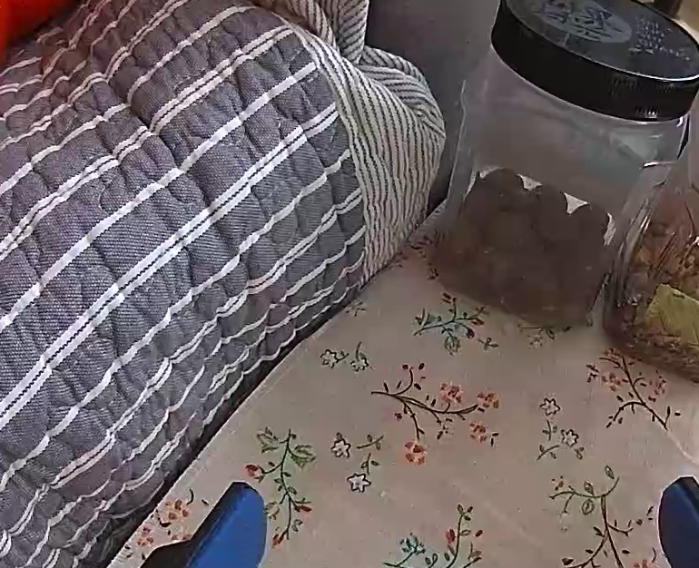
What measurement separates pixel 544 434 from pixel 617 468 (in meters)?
0.04

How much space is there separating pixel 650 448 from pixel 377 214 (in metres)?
0.18

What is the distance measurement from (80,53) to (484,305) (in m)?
0.24

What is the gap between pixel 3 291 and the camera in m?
0.16

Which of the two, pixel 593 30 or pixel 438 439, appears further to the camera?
pixel 438 439

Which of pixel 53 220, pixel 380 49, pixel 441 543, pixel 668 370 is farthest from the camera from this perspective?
pixel 668 370

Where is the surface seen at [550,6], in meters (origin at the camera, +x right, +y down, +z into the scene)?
(0.076, -0.117, 0.200)

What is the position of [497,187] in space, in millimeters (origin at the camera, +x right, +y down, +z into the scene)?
(64, -44, 240)

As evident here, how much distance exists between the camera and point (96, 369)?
0.573 ft

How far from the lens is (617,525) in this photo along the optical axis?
0.22 m

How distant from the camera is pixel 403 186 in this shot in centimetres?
25.9

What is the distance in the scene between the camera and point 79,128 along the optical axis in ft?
0.61

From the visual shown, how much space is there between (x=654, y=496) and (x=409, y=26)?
25.0 centimetres

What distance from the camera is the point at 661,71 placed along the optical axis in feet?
0.58

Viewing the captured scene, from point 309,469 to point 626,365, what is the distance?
0.569 feet

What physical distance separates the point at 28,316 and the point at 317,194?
0.12m

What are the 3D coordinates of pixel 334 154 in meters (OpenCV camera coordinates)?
(-0.007, -0.053, 0.227)

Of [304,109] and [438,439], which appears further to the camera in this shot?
[438,439]

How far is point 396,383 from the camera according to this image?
0.866ft

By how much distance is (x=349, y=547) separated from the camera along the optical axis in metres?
0.22

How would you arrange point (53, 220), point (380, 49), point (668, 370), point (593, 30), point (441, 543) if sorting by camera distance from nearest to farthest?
point (53, 220)
point (593, 30)
point (441, 543)
point (380, 49)
point (668, 370)

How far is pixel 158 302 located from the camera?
186 millimetres

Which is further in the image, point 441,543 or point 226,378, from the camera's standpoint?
point 226,378
